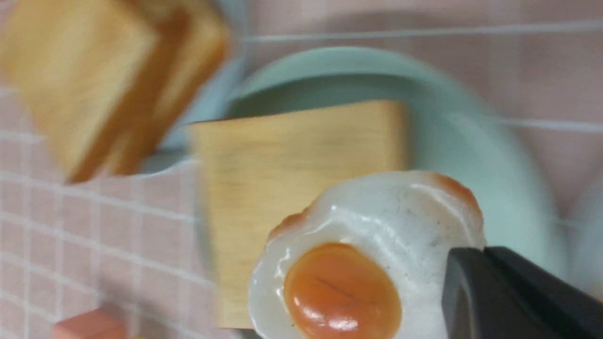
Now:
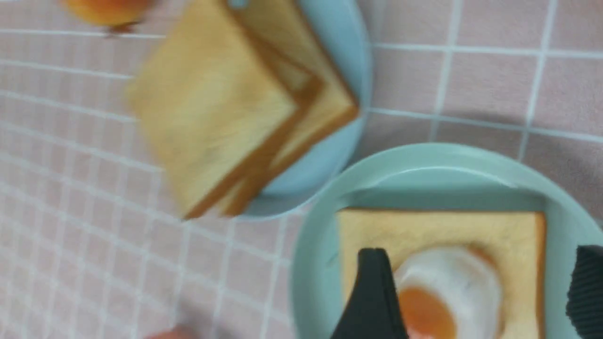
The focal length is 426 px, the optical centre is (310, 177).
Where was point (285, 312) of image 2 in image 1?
[200, 272]
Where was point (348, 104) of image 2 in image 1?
[219, 31]
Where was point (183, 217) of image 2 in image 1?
[71, 182]
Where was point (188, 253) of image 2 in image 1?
[99, 226]
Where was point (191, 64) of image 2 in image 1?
[50, 10]
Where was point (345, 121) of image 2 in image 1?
[227, 54]
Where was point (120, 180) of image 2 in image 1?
[24, 159]
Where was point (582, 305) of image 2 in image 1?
on the gripper
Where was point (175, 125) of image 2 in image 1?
[45, 81]
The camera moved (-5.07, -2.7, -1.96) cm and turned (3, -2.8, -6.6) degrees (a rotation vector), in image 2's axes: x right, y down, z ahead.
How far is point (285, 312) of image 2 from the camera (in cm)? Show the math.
In image 1: (200, 272)
Lens distortion: small
With the camera's turn undone = (200, 272) rotated by (-3, 2.8, 6.6) degrees = (209, 282)
Disparity in x = 209 - 285 = -76 px
Pixels from centre = 209 - 310 = -101 px
Depth = (focal length * move right - pixels from centre * move ahead) / disparity = (426 * (-5.07) - (-101) * (-1.96)) / (-76) = (-2159.82 - 197.96) / (-76) = -2357.78 / (-76) = 31.0 cm
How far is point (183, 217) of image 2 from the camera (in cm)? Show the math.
In image 1: (71, 182)
Lens distortion: small
With the camera's turn undone = (71, 182) rotated by (-3, 2.8, 6.6) degrees = (97, 178)
Disparity in x = 97 - 183 = -86 px
Pixels from centre = 97 - 310 = -213 px
Depth = (focal length * move right - pixels from centre * move ahead) / disparity = (426 * (-5.07) - (-213) * (-1.96)) / (-86) = (-2159.82 - 417.48) / (-86) = -2577.3 / (-86) = 30.0 cm
